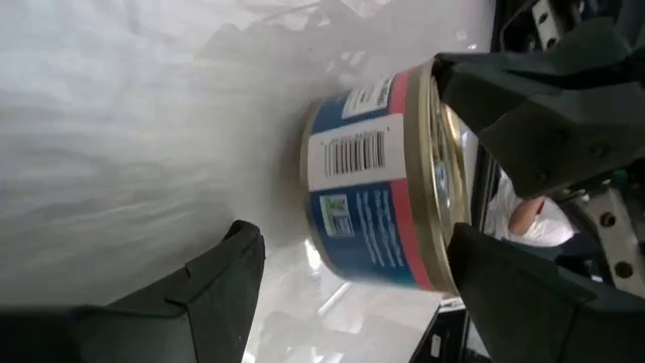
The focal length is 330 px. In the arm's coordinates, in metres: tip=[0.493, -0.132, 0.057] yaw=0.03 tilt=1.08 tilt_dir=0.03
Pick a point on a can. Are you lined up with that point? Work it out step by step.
Can: at (384, 175)
Where the gripper would land if lowered straight down: (256, 215)
Error right in the image ~ 0.009 m
Error up in the image ~ 0.022 m
Image right, in the arm's axes = (cos(yaw), sin(yaw)) = (cos(0.03), sin(0.03)) = (1.000, 0.030)
Image up, in the arm's axes = (-sin(yaw), cos(yaw)) = (-0.030, 1.000)
Move = error right * image right + error up * image up = 0.009 * (1.000, 0.030) + 0.022 * (-0.030, 1.000) = (0.008, 0.022) m
Target = tip + move = (0.493, -0.132) + (0.008, 0.022) = (0.501, -0.110) m
Length of the move = sqrt(0.008**2 + 0.022**2) = 0.023 m
Lined up (within 0.02 m)? 0.023 >= 0.02, so no
